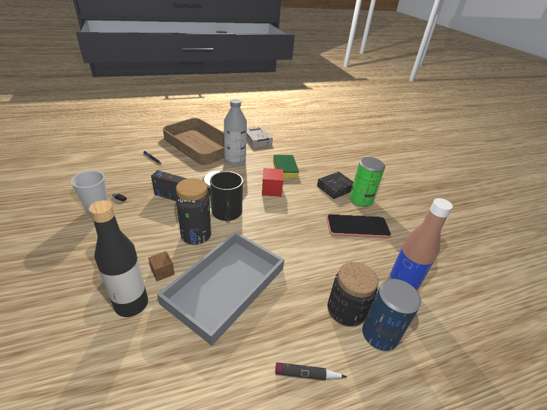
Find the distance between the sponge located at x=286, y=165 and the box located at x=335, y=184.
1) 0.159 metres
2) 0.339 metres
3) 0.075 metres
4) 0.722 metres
1
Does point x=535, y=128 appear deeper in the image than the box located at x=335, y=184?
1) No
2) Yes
2
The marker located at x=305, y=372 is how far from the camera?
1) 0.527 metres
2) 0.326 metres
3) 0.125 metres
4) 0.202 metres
1
